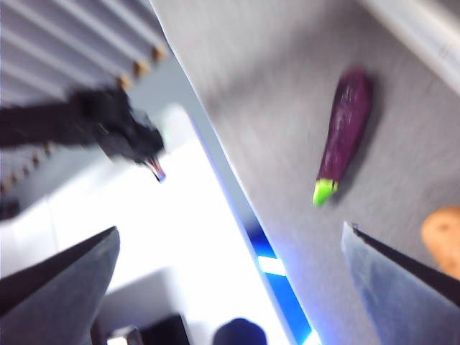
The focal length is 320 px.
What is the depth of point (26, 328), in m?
0.076
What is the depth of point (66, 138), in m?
0.397
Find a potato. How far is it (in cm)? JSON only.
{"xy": [441, 226], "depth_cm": 29.1}
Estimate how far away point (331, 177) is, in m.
0.365
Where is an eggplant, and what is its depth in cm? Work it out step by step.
Pixel: (352, 104)
Edges: (333, 193), (360, 68)
Size in pixels = √((360 - 333)² + (193 - 68)²) = 128 px
Actual size ≈ 15.0 cm
Distance from the camera = focal length × actual size / size in pixels = 320 × 15.0 / 128 = 37.5 cm
